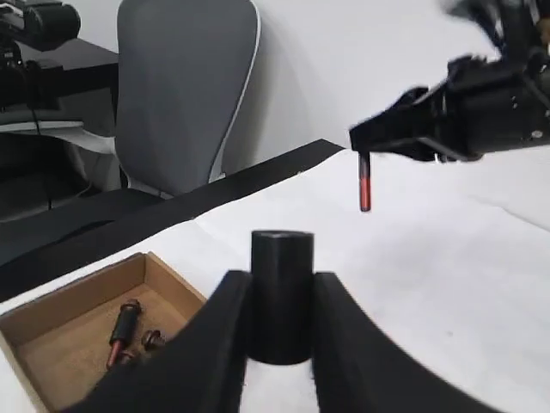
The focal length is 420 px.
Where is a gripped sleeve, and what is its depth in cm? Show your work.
Position in the image: (282, 297)
Edges: (279, 365), (283, 231)
Apparent size = √((283 - 279)² + (365 - 231)²) = 134 px
Physical size ≈ 3.4 cm
Depth = focal length × physical size / apparent size = 420 × 3.4 / 134 = 10.7 cm
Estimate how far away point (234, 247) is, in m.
0.537
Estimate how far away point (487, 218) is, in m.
0.627
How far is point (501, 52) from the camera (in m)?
0.262
